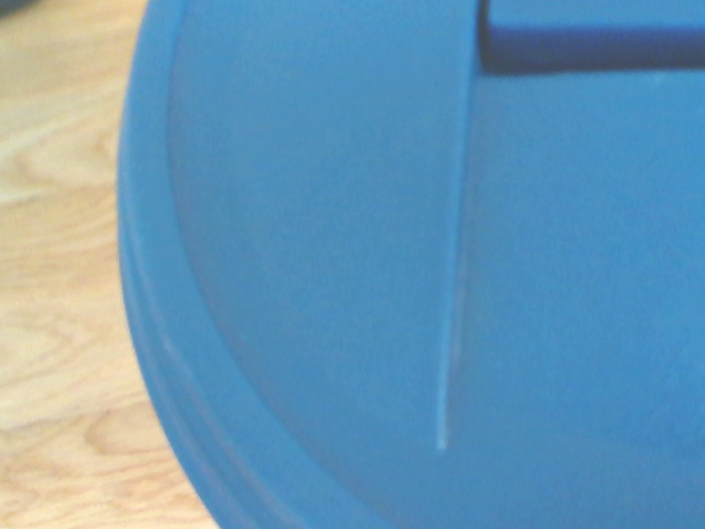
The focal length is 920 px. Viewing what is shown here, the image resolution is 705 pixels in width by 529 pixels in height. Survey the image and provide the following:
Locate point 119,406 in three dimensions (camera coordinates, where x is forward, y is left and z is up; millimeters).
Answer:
(345, 86, -53)

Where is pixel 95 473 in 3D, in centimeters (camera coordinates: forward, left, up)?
(33.5, 9.3, -7.5)

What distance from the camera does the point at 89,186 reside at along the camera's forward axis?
1.280 feet

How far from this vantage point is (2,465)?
1.126ft

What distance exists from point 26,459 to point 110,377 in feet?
0.14

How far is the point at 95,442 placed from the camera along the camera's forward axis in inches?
13.41

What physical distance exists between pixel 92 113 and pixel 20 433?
0.14 m

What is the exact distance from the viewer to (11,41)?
0.43 m

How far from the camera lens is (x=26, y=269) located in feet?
1.24

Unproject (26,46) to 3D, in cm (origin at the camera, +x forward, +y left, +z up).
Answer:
(42.7, 14.7, 9.9)

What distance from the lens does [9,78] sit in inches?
16.58

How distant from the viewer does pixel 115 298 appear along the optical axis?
365 mm

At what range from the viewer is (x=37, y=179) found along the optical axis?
0.40 meters

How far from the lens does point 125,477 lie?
0.33 metres
